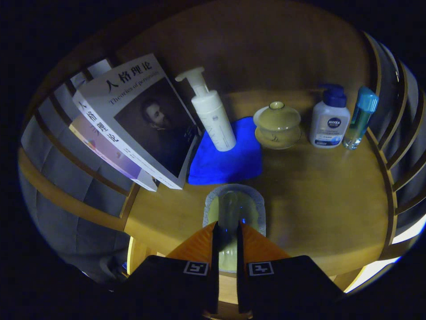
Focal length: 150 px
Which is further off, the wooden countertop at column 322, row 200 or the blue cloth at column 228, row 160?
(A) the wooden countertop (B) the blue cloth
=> B
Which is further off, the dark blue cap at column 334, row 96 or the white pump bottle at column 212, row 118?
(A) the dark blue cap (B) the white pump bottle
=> B
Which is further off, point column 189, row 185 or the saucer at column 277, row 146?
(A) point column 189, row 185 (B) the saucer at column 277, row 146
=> A
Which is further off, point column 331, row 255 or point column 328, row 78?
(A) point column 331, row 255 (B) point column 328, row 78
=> B
